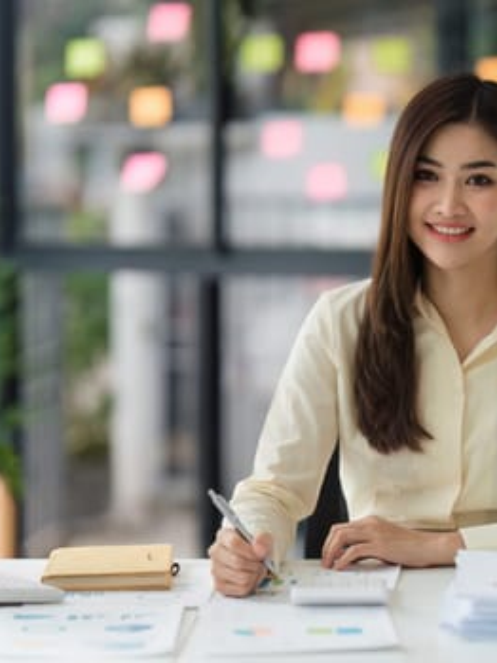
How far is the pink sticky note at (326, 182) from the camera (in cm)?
412.1
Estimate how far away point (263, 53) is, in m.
4.148
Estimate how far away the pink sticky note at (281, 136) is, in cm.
414.8
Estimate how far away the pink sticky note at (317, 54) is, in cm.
409.8
